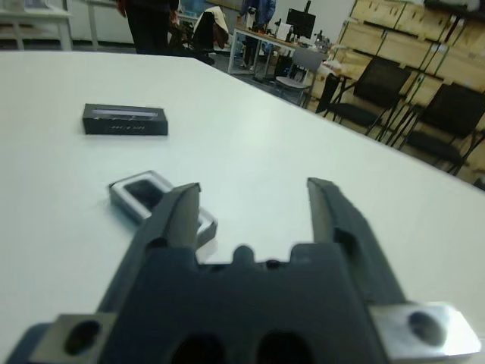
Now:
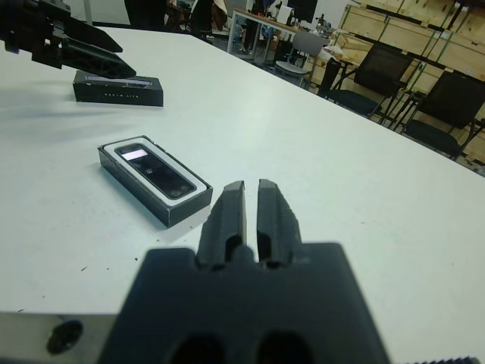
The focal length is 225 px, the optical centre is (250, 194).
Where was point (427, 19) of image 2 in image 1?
[424, 33]
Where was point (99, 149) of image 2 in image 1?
[109, 186]
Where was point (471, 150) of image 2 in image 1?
[474, 159]
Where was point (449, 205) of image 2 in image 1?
[449, 228]
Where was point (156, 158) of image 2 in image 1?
[163, 194]
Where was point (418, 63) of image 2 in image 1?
[416, 76]
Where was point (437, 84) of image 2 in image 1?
[436, 96]
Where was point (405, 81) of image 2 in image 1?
[404, 93]
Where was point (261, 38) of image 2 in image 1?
[262, 53]
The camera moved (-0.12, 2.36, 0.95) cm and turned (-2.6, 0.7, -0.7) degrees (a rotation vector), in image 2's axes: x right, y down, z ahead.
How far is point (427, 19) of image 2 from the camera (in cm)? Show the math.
Same point in image 1: (424, 33)
Lens distortion: too large to triangulate
Estimated depth ≈ 205.7 cm
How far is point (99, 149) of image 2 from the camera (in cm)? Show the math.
Same point in image 1: (109, 186)
Lens distortion: small
Without the rotation = (109, 186) rotated by (2.6, -0.7, 0.7) degrees = (105, 174)
Disparity in y = 174 − 149 = 25 px
Pixels from centre = 174 − 194 = -20 px
Depth = (focal length × move down − pixels from centre × move ahead) ÷ disparity = (225 × 2.36 − (-20) × 0.95) ÷ 25 = (531 − (-19)) ÷ 25 = 550 ÷ 25 = 22.0 cm
